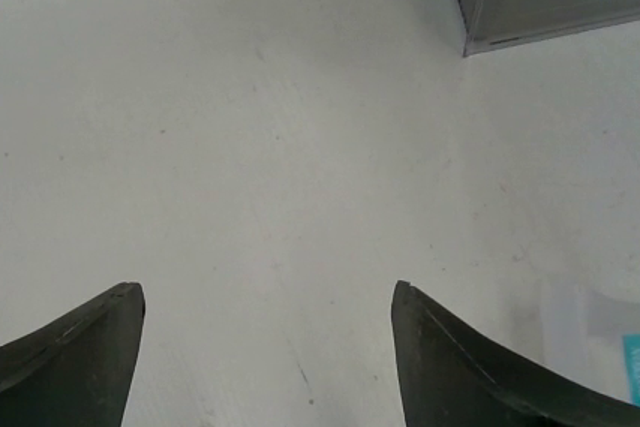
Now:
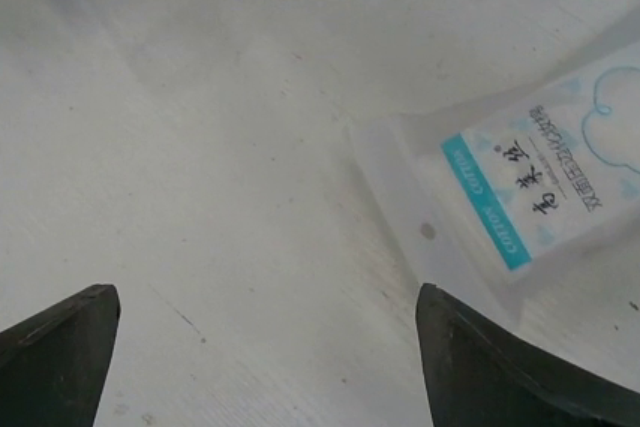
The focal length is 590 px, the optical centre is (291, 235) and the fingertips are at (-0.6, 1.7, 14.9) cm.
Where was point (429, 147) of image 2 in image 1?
[607, 332]
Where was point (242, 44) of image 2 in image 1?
[454, 154]
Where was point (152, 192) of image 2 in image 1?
[319, 245]
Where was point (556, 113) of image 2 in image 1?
out of view
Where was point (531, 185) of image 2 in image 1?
out of view
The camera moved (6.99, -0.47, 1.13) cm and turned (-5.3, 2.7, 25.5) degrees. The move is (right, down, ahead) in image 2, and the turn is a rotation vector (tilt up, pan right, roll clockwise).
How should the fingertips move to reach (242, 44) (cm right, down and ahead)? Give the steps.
Same point in image 1: (454, 154)
Lens distortion: small
Without the rotation = (454, 154) rotated by (5.3, -2.7, -25.5) degrees = (365, 43)
Disparity in x = 365 - 242 = 123 px
Pixels from centre = 365 - 291 = 74 px
Depth = (focal length * move right - pixels from centre * move ahead) / disparity = (590 * 6.99 - 74 * 1.13) / 123 = (4124.1 - 83.62) / 123 = 4040.48 / 123 = 32.8 cm
Right of the camera = (x - centre x) * depth / focal length = (242 - 291) * 32.8 / 590 = -2.7 cm
Down from the camera = (y - centre y) * depth / focal length = (44 - 235) * 32.8 / 590 = -10.6 cm
From the fingertips = (right, down, depth) - fingertips = (-2.7, -10.6, 32.8) - (-0.6, 1.7, 14.9) = (-2.1, -12.3, 17.9) cm
Between the fingers? no
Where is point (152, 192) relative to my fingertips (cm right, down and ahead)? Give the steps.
Same point in image 1: (319, 245)
Lens distortion: small
Without the rotation = (319, 245) rotated by (5.3, -2.7, -25.5) degrees = (282, 185)
Disparity in x = 282 - 152 = 130 px
Pixels from centre = 282 - 291 = -9 px
Depth = (focal length * move right - pixels from centre * move ahead) / disparity = (590 * 6.99 - (-9) * 1.13) / 130 = (4124.1 - (-10.17)) / 130 = 4134.27 / 130 = 31.8 cm
Right of the camera = (x - centre x) * depth / focal length = (152 - 291) * 31.8 / 590 = -7.5 cm
Down from the camera = (y - centre y) * depth / focal length = (192 - 235) * 31.8 / 590 = -2.3 cm
From the fingertips = (right, down, depth) - fingertips = (-7.5, -2.3, 31.8) - (-0.6, 1.7, 14.9) = (-6.9, -4.0, 16.9) cm
Between the fingers? no
